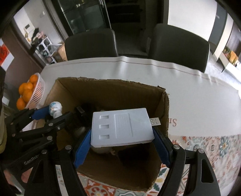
Between the figurine at (x=56, y=109) and the flat hub at (x=120, y=130), the greater distance from the camera belongs to the figurine.
Measured from the camera, pixel (x=94, y=136) is 10.1 cm away.
The camera sees pixel (x=52, y=76) at a depth of 42.8 cm.
